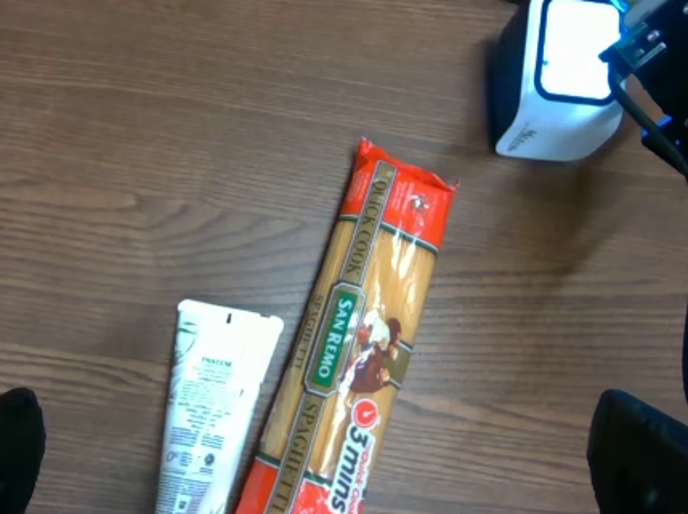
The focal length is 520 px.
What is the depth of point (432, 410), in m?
0.393
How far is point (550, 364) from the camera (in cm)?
41.7
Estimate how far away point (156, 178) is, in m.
0.410
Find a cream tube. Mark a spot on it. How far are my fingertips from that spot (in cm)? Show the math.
Where the fingertips would meet: at (304, 419), depth ~ 9.5 cm
Cream tube: at (226, 338), depth ~ 36.9 cm
Ahead = object depth - fingertip depth = 36.9 - 9.5 = 27.4 cm
Right of the fingertips ~ -5.8 cm
Down from the fingertips ~ 4.0 cm
Total distance = sqrt(ahead**2 + right**2 + down**2) = sqrt(27.4**2 + (-5.8)**2 + 4.0**2) = 28.3 cm
